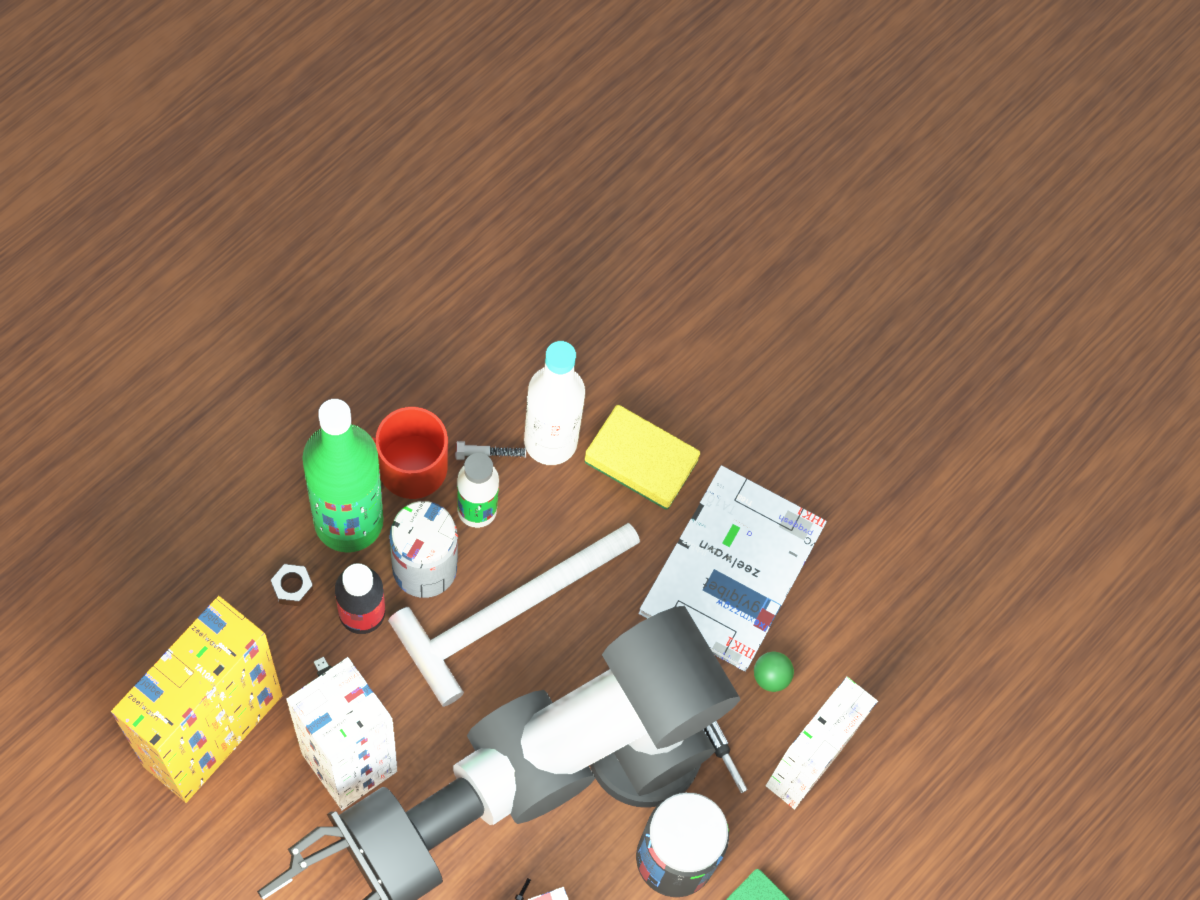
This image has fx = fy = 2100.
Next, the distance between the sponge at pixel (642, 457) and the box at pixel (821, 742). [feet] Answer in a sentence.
distance from the sponge at pixel (642, 457) to the box at pixel (821, 742) is roughly 1.4 feet
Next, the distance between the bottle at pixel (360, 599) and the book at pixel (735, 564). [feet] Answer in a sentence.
distance from the bottle at pixel (360, 599) to the book at pixel (735, 564) is roughly 1.4 feet
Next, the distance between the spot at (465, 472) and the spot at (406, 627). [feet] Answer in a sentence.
distance from the spot at (465, 472) to the spot at (406, 627) is roughly 0.6 feet
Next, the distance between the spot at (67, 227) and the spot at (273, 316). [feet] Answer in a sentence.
distance from the spot at (67, 227) to the spot at (273, 316) is roughly 0.9 feet
